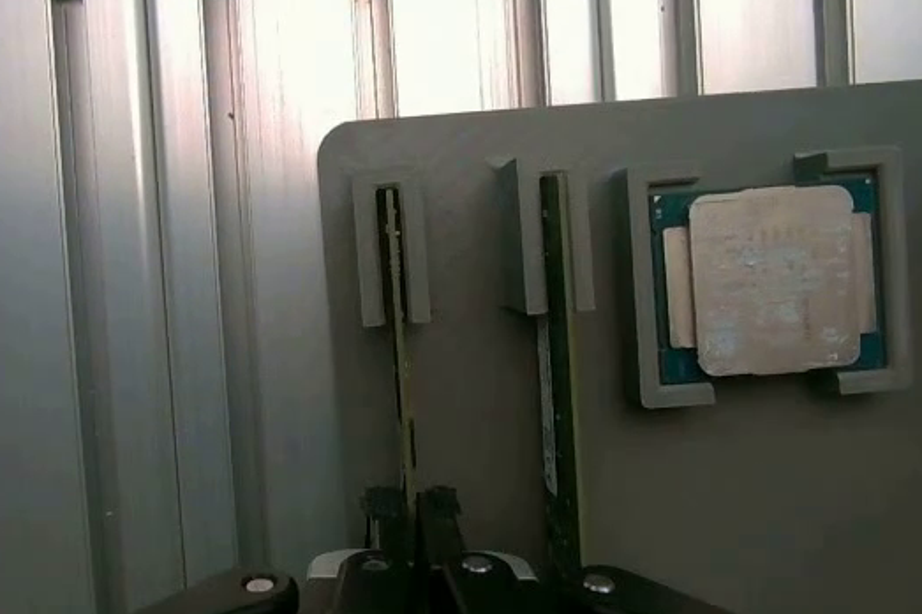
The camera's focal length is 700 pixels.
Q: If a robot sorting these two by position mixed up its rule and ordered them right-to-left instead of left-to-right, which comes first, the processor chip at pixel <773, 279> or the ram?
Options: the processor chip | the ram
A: the processor chip
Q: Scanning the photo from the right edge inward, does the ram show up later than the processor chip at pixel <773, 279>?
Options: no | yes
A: yes
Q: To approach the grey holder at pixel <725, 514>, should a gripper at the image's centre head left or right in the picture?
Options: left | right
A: right
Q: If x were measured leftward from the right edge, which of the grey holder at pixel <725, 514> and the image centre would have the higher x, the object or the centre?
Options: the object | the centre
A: the centre
